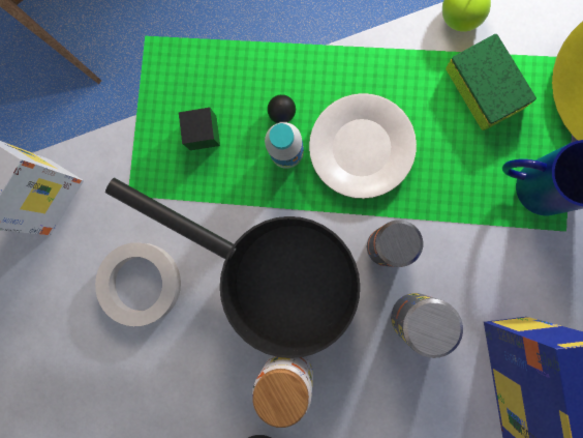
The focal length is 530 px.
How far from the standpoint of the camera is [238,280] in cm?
73.4

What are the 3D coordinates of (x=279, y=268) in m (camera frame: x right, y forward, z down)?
(-0.017, 0.731, 0.069)

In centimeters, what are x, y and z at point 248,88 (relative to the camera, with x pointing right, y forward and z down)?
(-6.2, 75.8, -18.6)

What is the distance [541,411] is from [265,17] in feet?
3.923

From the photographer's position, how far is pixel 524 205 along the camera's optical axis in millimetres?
718

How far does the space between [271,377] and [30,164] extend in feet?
1.241

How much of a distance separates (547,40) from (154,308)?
650 mm

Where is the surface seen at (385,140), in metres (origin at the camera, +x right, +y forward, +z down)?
(0.129, 0.736, -0.108)

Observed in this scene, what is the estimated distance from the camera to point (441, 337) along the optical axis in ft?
1.956

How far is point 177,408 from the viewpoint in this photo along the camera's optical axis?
72.8 centimetres

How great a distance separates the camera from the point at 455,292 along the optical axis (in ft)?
2.357

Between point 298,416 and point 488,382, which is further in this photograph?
point 488,382

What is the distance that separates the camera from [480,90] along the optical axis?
697 mm

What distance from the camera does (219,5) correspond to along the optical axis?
144.0 cm

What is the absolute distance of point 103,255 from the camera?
0.752 metres

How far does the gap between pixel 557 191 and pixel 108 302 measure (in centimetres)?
58.4

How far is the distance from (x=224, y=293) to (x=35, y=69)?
114.1 cm

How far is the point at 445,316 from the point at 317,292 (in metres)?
0.187

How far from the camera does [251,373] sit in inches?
28.58
